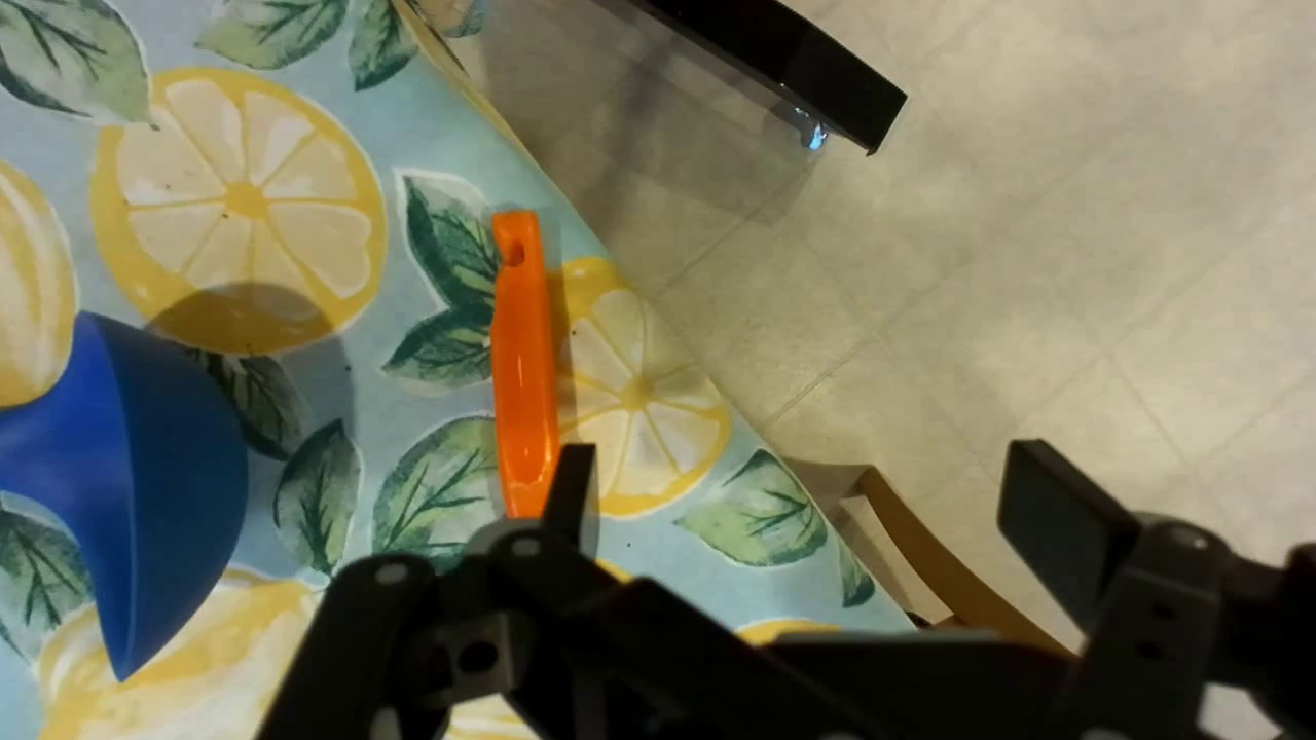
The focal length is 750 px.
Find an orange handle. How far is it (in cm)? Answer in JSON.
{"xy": [522, 327], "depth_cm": 21.0}
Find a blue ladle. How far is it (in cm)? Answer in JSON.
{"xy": [152, 479], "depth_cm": 15.6}
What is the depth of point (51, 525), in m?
0.21
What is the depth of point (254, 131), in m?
0.20
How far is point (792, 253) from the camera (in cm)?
98.7
